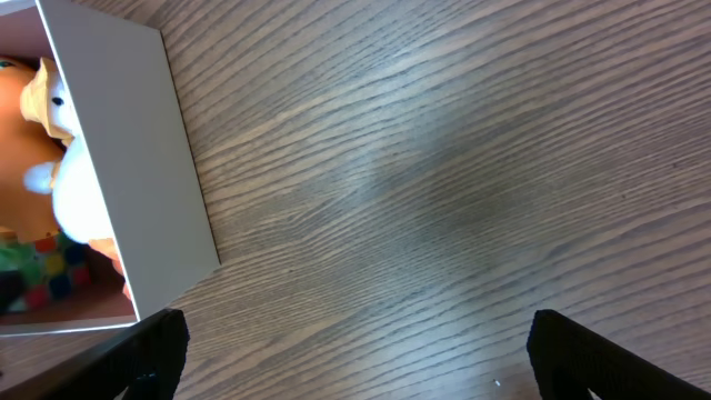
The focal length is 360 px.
how far is the hand from the box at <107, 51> at the finger tips
Roughly is fine. -> 22 cm
In gripper-forward terms, how far away is the orange toy at <28, 149> from the tips? Roughly is fine. -> 18 cm
Tell me whether the orange toy at <28, 149> is left or right of the end effector. -> left
